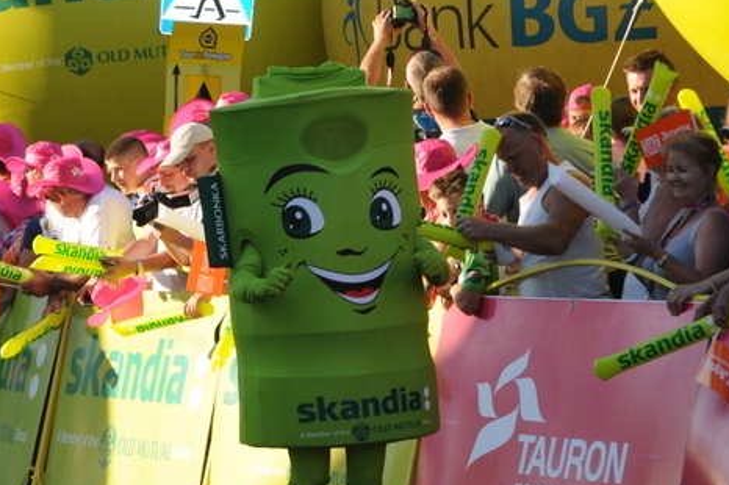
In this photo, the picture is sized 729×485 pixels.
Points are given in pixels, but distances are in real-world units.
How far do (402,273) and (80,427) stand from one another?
5.69m

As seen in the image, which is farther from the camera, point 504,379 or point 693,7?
point 693,7

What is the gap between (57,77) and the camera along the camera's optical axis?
29.4 metres

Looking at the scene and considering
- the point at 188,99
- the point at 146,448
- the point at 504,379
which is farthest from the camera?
the point at 188,99

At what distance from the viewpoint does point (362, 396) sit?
10768 millimetres

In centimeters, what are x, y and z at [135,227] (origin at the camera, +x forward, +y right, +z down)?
(1700, -126, -8)

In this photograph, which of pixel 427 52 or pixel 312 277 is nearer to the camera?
pixel 312 277

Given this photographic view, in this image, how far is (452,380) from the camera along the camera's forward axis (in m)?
13.3

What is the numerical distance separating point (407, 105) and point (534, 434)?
201 centimetres

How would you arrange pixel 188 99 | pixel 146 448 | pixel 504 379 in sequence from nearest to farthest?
pixel 504 379 < pixel 146 448 < pixel 188 99

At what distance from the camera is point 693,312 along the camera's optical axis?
38.8 ft

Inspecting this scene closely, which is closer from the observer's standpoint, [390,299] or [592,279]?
[390,299]

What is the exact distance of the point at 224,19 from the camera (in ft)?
60.4

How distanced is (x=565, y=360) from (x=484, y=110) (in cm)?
1352

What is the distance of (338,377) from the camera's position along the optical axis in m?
10.8

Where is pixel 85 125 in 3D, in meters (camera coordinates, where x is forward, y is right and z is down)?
(29.59, -2.67, -1.12)

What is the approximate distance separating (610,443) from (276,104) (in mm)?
2223

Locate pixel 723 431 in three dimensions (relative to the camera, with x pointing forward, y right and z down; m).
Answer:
(11.51, 1.33, 0.70)

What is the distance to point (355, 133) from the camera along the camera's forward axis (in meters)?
10.9

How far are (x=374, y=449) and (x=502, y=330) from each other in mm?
2102

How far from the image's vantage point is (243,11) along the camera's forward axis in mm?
18504

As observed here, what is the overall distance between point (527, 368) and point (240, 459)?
228 cm

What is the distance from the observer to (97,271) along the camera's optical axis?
1566 centimetres
